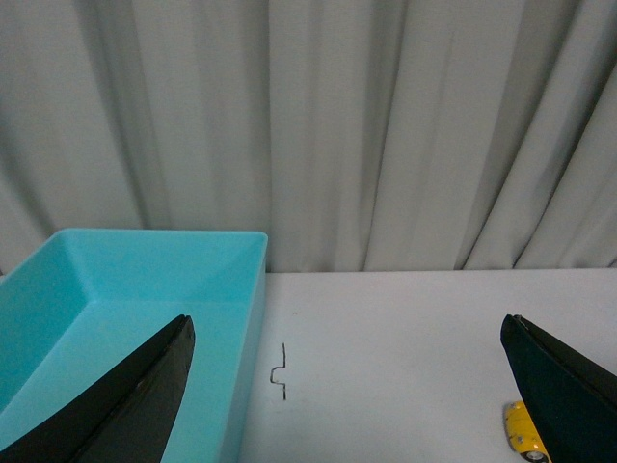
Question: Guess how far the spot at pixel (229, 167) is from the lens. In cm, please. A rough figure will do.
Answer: 44 cm.

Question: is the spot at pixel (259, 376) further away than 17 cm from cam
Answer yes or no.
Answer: Yes.

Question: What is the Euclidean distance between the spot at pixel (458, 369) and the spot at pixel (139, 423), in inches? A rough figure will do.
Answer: 16 in.

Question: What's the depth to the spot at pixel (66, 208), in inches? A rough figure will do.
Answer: 18 in.

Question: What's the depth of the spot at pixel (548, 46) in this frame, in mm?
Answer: 392 mm.

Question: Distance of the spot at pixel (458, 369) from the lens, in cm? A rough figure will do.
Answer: 40 cm.

